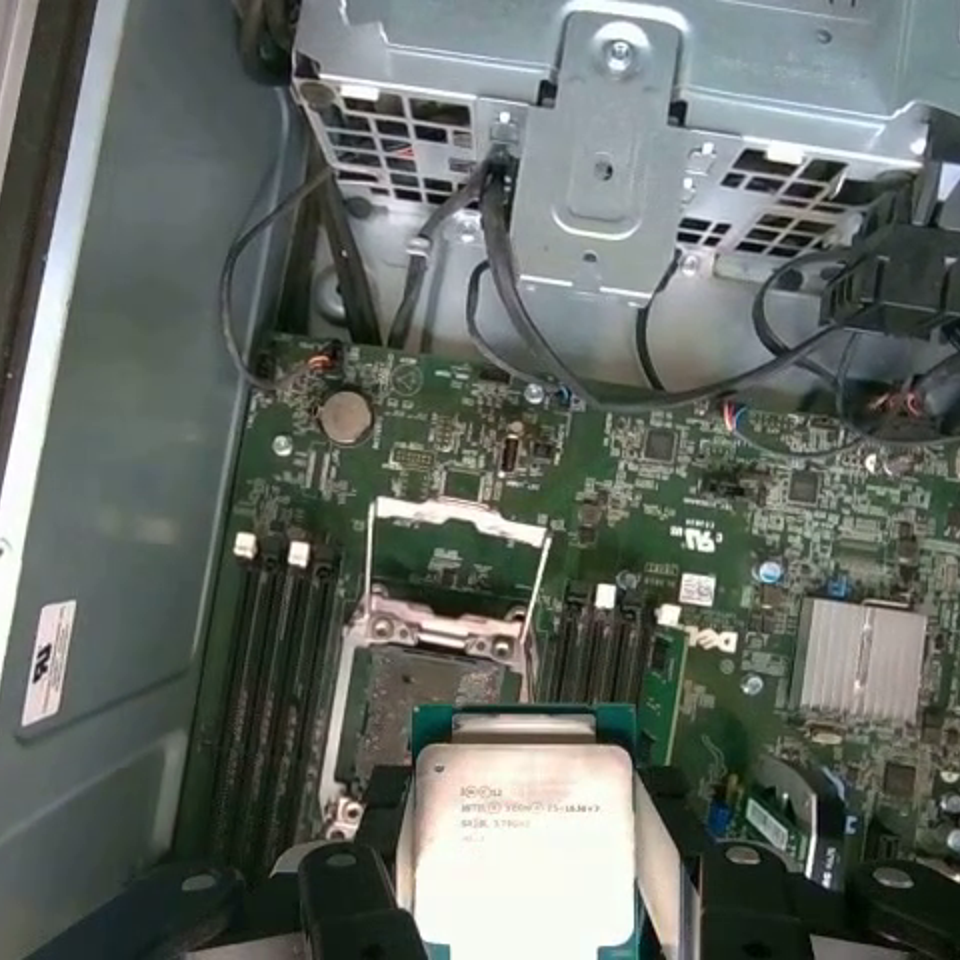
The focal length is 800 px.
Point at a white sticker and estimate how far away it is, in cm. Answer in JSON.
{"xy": [49, 665], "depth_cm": 20.1}
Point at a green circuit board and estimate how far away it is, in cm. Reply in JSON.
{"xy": [645, 471], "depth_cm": 31.0}
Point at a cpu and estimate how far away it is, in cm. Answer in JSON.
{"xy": [515, 821], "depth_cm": 15.3}
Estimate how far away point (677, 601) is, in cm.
30.7
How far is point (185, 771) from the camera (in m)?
0.307
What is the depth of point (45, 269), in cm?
16.4
